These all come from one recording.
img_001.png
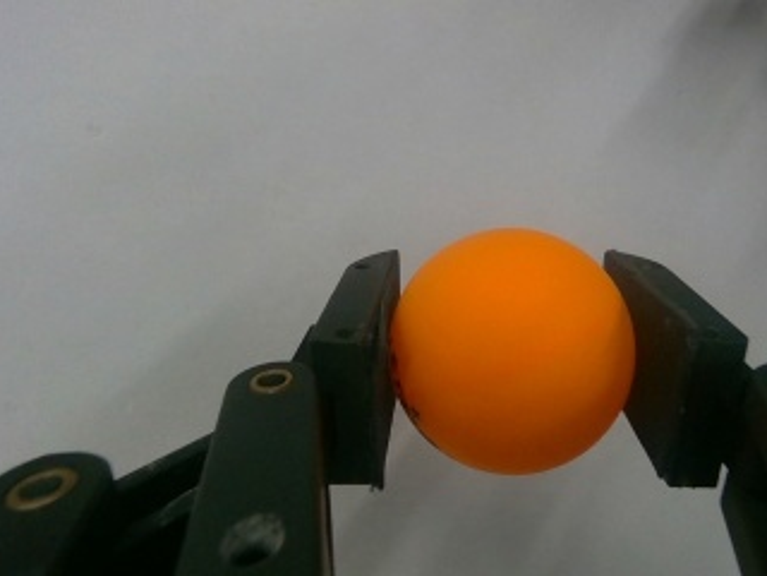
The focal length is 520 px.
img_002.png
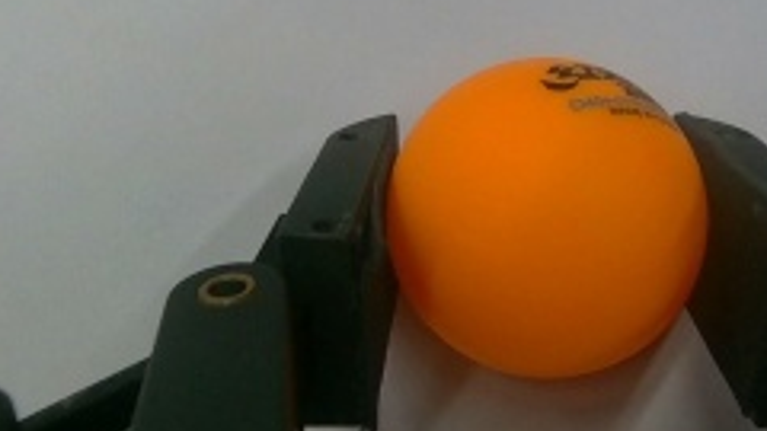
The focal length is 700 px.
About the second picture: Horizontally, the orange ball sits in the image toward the right.
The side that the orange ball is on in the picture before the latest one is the right.
